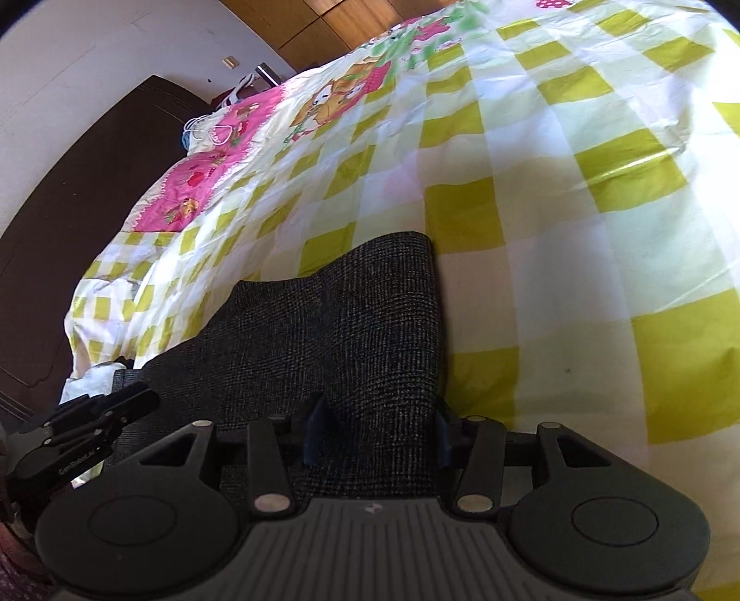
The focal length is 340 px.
I'm trying to figure out if the pants @ (370, 333) or the surface at (219, 285) is closer to the camera. Which?
(A) the surface at (219, 285) (B) the pants @ (370, 333)
=> B
Give me the range from the camera to the surface at (545, 173).
(A) 165 mm (B) 551 mm (C) 1008 mm (D) 302 mm
=> A
The bed @ (578, 208) or the surface at (601, 509), farther from camera?
(A) the surface at (601, 509) (B) the bed @ (578, 208)
=> B
What's the depth to the surface at (491, 298)?
(A) 267 mm (B) 155 mm
=> B
If I drew a straight line from the pants @ (370, 333) to the bed @ (578, 208), how long would it be?
(A) 27 mm (B) 12 mm (C) 121 mm (D) 57 mm
=> C
Need to know if the surface at (607, 323) is further from the camera than the surface at (164, 312).
(A) Yes (B) No
=> B
Please tell me the depth of the surface at (610, 427) as seen from the camera.
(A) 96 mm (B) 146 mm
=> A
